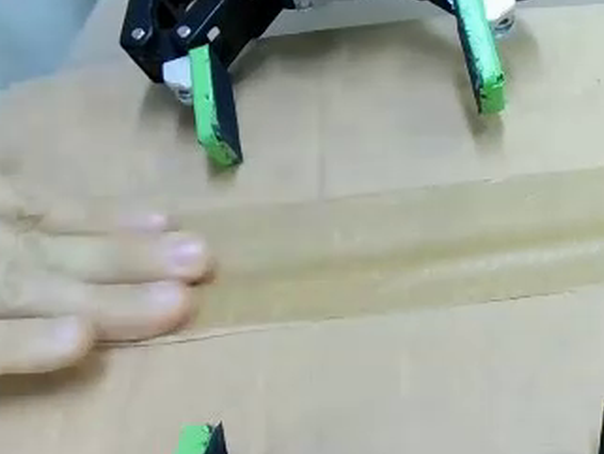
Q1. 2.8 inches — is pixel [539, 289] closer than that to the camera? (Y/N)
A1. N

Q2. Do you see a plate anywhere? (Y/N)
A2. N

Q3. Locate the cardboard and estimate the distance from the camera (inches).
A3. [510, 385], 5.9 inches

